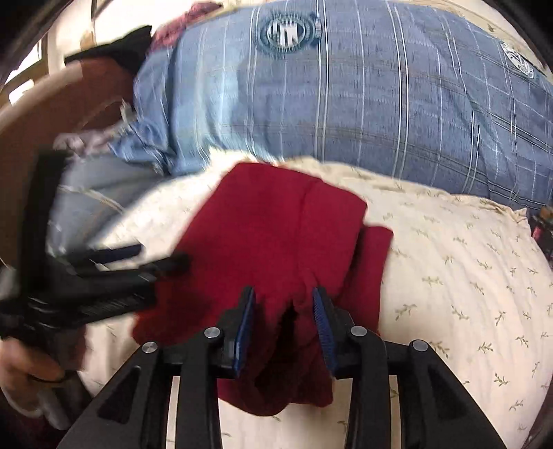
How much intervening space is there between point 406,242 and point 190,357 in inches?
10.10

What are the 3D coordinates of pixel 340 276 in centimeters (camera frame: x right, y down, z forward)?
(4.4, 3.0, 14.9)

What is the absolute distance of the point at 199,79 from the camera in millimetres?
393

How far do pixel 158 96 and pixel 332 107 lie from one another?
0.474 metres

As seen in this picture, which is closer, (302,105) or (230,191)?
(230,191)

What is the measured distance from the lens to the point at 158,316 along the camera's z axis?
0.150 metres

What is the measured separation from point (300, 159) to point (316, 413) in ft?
1.315

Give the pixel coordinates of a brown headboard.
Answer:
[52,114]

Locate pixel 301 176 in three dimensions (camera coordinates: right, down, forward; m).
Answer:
(0.025, -0.068, 0.240)

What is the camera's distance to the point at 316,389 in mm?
114

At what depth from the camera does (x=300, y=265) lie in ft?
0.531

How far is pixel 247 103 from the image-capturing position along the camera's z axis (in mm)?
383

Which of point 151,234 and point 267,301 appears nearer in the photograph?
point 267,301

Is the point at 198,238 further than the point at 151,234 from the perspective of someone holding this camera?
No

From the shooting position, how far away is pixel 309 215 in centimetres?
19.6

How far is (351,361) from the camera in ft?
0.210

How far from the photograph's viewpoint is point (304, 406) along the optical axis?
0.127 metres

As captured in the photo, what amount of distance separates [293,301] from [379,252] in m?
0.110
